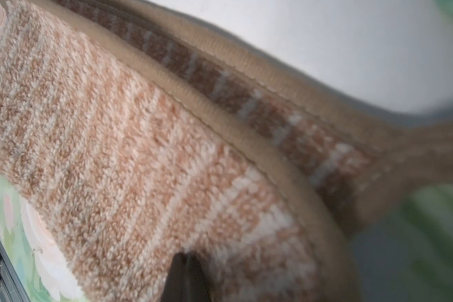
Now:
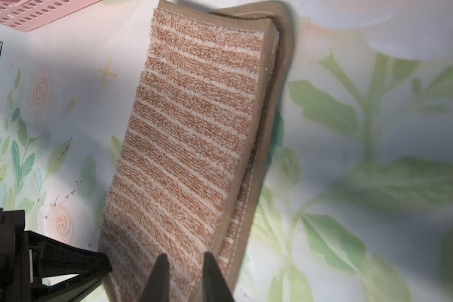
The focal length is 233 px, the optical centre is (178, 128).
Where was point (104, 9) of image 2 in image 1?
out of view
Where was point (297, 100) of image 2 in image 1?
out of view
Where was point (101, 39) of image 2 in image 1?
out of view
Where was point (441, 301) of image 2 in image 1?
out of view
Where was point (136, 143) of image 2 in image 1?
moved
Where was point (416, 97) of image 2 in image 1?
out of view
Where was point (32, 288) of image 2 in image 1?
moved
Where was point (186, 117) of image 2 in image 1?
moved
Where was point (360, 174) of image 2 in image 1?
out of view
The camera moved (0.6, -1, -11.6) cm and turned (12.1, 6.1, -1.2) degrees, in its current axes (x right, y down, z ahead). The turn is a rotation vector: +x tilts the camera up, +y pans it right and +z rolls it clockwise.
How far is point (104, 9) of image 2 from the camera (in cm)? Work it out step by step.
Match in image 1: out of view, so can't triangulate
Estimated depth ≈ 27.2 cm
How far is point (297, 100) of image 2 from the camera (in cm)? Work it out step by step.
Match in image 1: out of view, so can't triangulate
Estimated depth ≈ 15.4 cm
